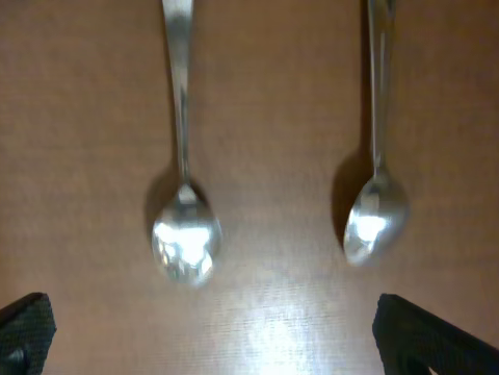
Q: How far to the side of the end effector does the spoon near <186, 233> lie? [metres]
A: It comes to 0.015 m left.
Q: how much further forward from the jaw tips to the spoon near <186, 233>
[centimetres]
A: Roughly 10.1 cm.
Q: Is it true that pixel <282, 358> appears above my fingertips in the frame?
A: No.
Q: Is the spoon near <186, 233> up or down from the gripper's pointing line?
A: Go down.
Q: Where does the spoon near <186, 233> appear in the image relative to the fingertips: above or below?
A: In the image, the spoon near <186, 233> is above the fingertips.
